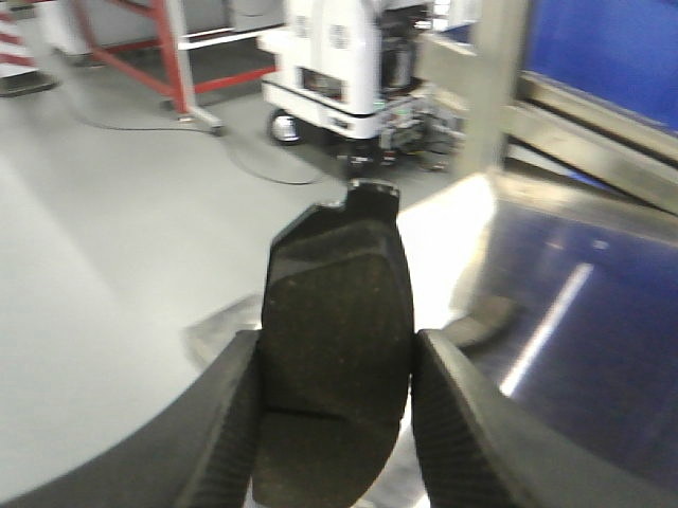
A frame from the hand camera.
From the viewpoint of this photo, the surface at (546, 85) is seventy-four centimetres away.
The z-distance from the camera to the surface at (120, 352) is one hundred fifty-one centimetres.
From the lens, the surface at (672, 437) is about thirty-eight centimetres away.
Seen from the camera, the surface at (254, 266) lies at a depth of one hundred eighty-five centimetres.
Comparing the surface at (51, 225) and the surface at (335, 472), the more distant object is the surface at (51, 225).
